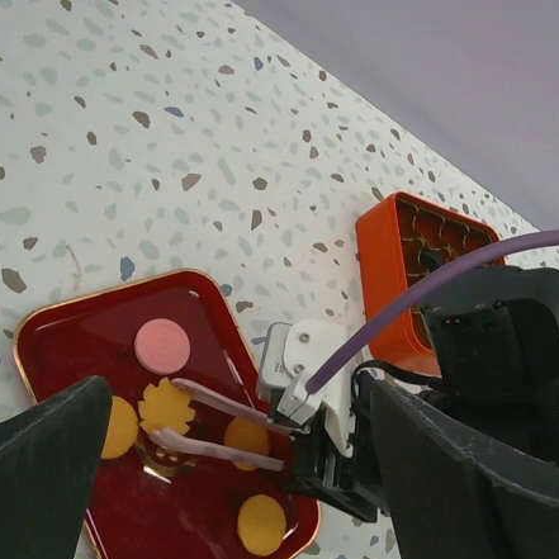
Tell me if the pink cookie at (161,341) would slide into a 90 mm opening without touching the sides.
Yes.
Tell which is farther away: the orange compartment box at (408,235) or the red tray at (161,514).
The orange compartment box.
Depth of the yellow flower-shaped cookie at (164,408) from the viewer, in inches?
14.2 in.
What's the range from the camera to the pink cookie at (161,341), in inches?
15.2 in.
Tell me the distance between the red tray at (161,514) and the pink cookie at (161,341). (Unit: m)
0.125 m.
